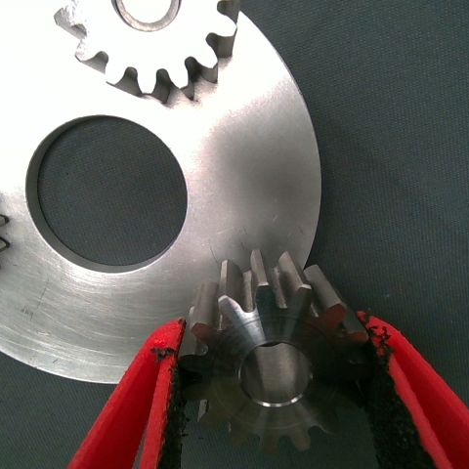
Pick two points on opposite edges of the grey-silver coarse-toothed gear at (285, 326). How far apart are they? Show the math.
Physical size ≈ 4.3 cm
Endpoints: (228, 428), (319, 267)
Apparent size = √((319 − 228)² + (428 − 267)²) = 185 px
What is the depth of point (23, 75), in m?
0.111
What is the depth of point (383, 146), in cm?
13.1
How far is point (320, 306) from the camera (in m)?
0.079
